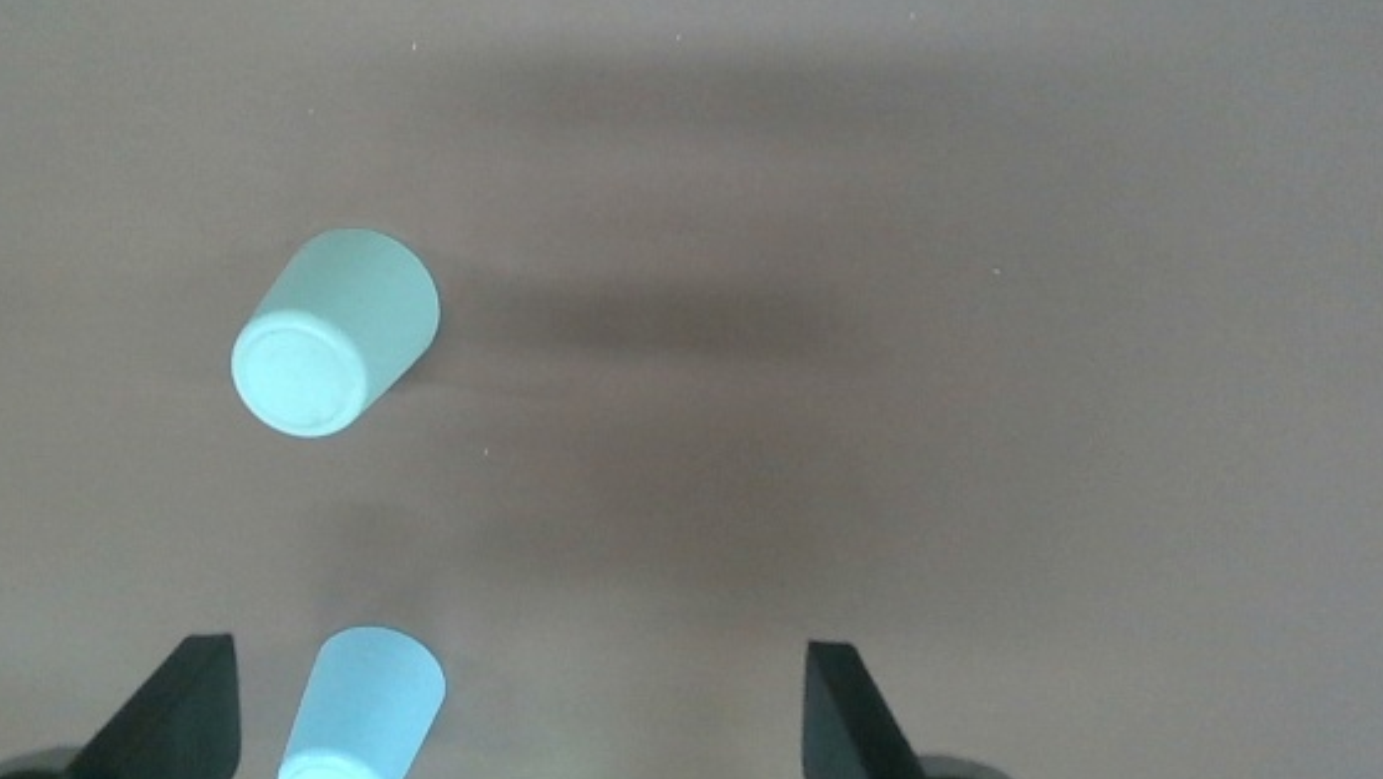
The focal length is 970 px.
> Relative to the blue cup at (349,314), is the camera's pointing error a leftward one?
no
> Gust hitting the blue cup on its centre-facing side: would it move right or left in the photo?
left
